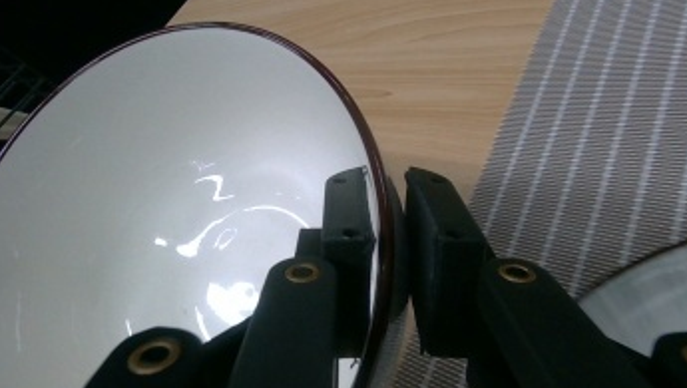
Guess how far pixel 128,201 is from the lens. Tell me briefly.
About 18.5cm from the camera.
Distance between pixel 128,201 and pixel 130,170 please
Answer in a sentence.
My estimate is 1.4cm.
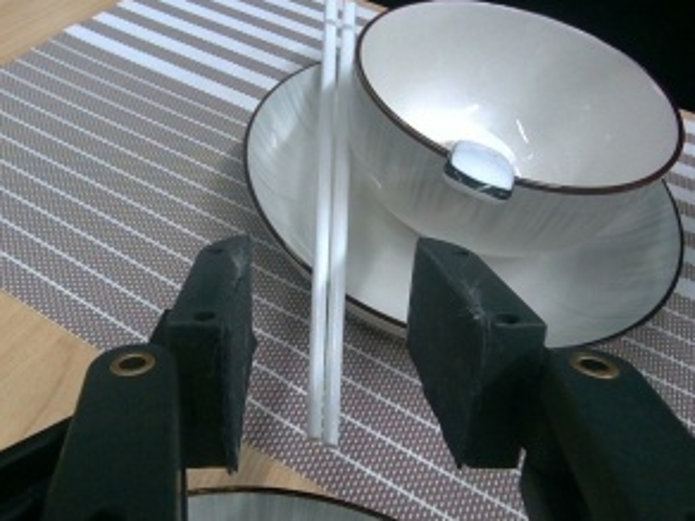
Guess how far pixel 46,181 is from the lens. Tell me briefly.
About 22.0cm from the camera.
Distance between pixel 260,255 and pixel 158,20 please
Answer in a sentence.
My estimate is 20.2cm.
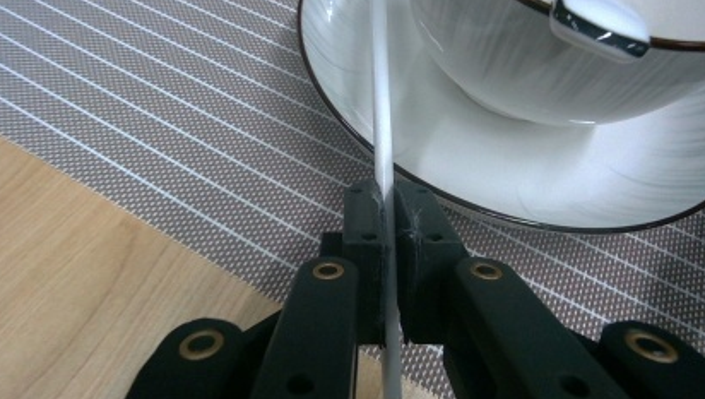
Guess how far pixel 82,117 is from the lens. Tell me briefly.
About 15.4cm from the camera.
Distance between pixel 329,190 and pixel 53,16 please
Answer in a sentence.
My estimate is 16.4cm.
